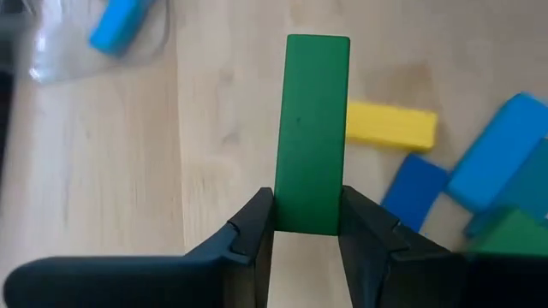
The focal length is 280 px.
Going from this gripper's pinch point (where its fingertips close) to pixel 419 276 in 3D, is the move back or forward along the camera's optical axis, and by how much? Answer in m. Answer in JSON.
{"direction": "back", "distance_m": 0.061}

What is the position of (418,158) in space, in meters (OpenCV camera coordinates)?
(0.086, 0.001, 0.168)

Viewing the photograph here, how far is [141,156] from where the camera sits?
8.36 inches

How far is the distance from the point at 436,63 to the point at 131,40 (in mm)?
245

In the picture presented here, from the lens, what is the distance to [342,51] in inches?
3.98

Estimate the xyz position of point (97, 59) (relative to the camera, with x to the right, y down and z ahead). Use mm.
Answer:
(-158, -86, 242)

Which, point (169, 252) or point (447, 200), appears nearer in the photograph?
point (447, 200)

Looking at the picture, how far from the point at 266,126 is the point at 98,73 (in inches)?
6.33

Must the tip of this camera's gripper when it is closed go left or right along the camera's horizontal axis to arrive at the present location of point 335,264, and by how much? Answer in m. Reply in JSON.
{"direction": "right", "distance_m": 0.027}

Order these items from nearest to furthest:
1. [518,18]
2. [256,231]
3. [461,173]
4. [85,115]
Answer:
[256,231]
[461,173]
[518,18]
[85,115]

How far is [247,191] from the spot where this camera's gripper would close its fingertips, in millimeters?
88

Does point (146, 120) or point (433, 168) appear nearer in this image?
point (433, 168)

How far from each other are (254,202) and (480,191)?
0.140 meters

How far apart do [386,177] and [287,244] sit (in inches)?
3.05

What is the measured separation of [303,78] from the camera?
10.1 cm

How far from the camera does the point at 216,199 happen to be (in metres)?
0.195

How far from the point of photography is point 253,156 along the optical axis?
0.648 ft

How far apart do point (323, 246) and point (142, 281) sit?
0.153 metres

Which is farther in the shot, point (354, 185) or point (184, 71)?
point (184, 71)

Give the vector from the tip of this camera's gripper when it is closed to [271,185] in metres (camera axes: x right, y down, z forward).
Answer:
(-0.014, 0.001, 0.081)

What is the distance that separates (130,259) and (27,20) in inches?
13.81

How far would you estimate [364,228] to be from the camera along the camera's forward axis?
2.85 inches

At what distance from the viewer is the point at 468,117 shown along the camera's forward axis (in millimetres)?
180

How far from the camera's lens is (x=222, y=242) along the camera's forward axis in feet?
0.212

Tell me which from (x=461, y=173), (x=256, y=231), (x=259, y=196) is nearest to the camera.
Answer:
(x=256, y=231)

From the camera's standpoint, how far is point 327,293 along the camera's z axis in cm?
16.9

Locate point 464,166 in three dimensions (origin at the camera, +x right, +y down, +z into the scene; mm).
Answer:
(111, 6, 162)
